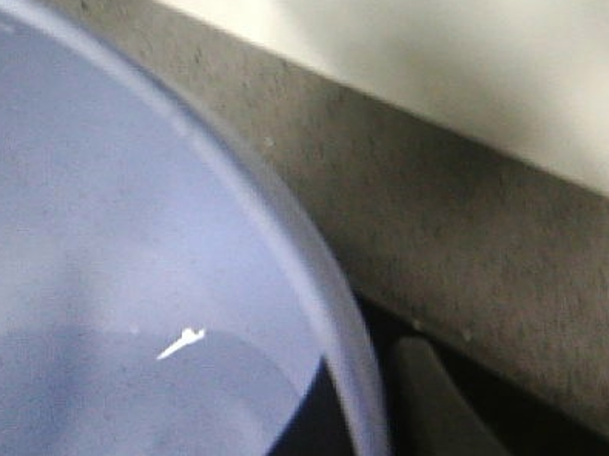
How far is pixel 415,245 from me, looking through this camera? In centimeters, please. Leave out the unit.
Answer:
37.2
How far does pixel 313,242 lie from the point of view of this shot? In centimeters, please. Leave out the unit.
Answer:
12.3
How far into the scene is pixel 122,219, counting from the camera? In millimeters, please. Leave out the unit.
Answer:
148
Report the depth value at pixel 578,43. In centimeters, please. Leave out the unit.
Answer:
30.8
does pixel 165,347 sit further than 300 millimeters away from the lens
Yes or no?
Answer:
no
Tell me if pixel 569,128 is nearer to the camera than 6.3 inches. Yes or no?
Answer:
no
